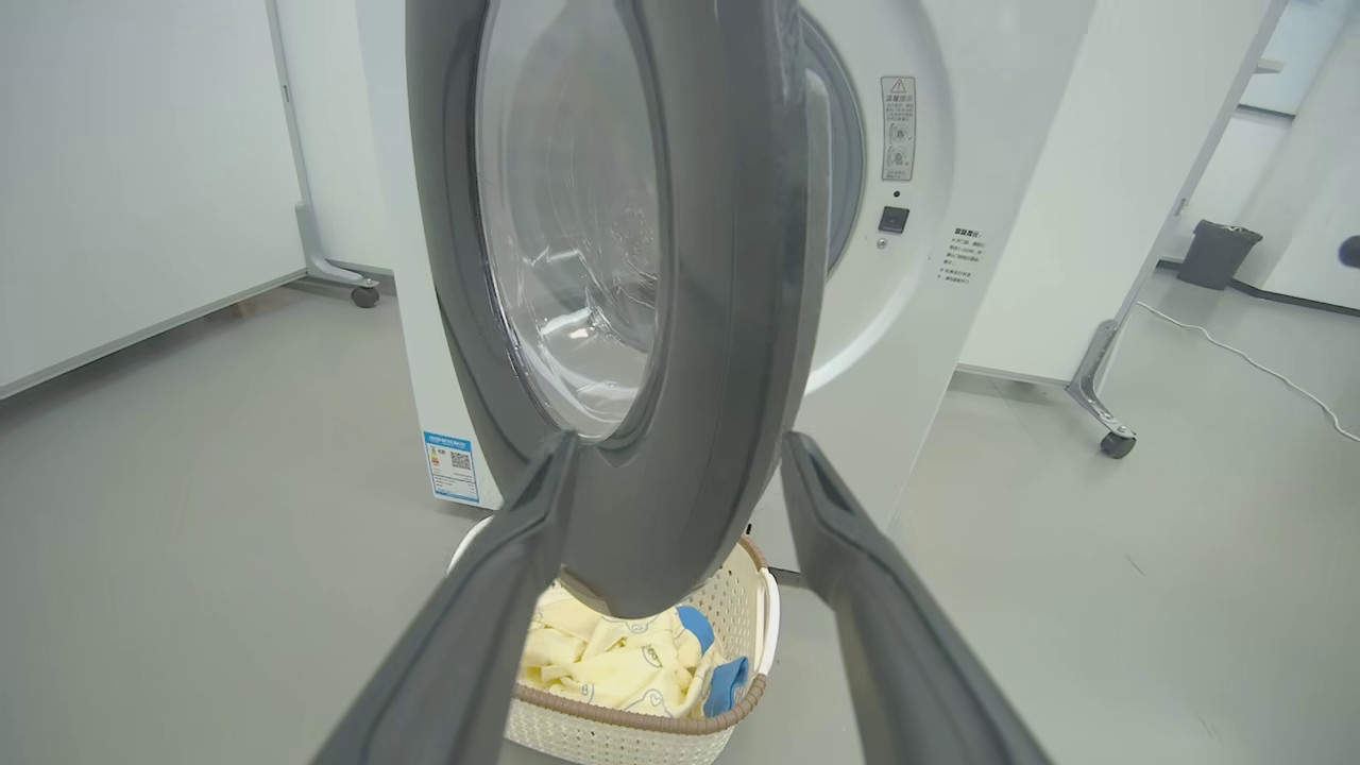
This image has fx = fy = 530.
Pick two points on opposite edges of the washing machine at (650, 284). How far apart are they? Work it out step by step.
Actual span ≈ 56.8 cm
Opposite edges: (396, 284), (986, 284)
Apparent span = 986 − 396 = 590 px
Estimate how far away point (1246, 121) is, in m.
2.46
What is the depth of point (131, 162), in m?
0.83
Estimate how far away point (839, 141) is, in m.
0.43
